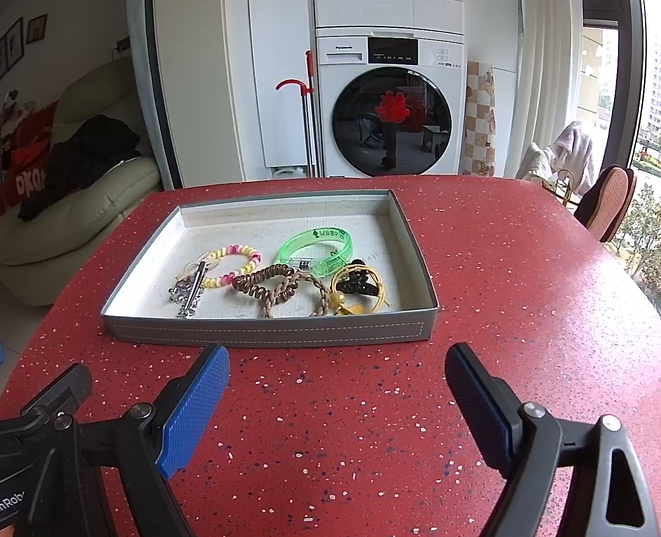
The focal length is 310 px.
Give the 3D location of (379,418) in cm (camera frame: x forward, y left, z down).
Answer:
(18.6, -3.2, 10.0)

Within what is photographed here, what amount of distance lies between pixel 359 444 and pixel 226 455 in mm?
87

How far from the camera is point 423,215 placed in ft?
1.281

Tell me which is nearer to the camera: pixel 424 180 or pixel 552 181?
pixel 424 180

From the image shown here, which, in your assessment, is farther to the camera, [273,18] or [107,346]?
[273,18]

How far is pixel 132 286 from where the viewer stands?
274mm

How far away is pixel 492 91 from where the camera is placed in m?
1.040

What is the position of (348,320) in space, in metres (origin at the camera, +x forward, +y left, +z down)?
(0.214, -0.013, 0.037)

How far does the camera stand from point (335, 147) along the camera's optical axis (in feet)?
3.970

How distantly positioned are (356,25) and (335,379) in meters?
1.204

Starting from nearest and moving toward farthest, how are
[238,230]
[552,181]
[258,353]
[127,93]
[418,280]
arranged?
[258,353], [418,280], [238,230], [552,181], [127,93]

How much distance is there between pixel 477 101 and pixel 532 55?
36.1cm

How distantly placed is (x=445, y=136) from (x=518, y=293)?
3.603 ft

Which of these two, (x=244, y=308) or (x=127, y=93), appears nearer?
(x=244, y=308)

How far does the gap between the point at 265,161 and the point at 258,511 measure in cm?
135.1

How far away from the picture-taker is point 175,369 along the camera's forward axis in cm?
22.0

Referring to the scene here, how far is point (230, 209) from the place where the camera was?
38.6 cm

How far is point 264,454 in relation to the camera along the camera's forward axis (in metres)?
0.168

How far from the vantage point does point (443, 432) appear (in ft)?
0.563

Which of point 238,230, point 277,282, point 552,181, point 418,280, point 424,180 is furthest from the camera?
point 552,181

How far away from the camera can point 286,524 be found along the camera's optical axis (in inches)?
5.13

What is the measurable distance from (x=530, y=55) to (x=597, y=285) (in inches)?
41.11

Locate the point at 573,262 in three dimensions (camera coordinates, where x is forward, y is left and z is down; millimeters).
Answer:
(294, -301, -7)
